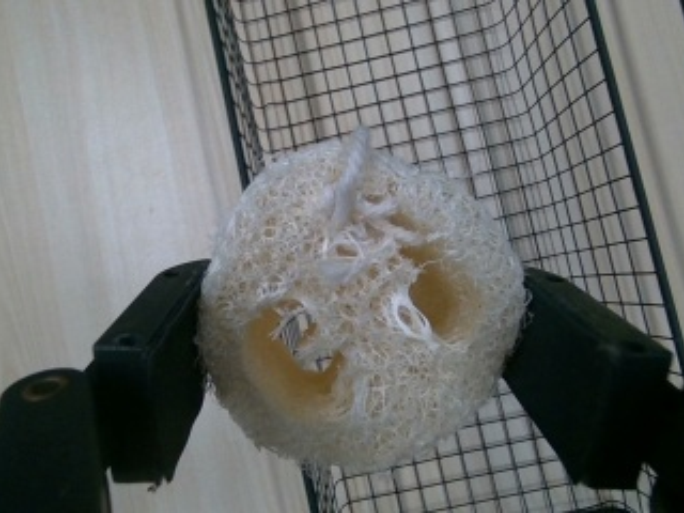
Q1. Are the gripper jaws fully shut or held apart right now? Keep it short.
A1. Held apart, partly open

Q2. Roughly how much farther back than the loofah sponge at 360,311 is pixel 659,330? (in centimeters) Roughly is fine.
A2. 18

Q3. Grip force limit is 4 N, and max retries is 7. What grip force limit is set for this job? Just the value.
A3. 4 N

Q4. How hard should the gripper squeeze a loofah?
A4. Gently, it's soft and compressible

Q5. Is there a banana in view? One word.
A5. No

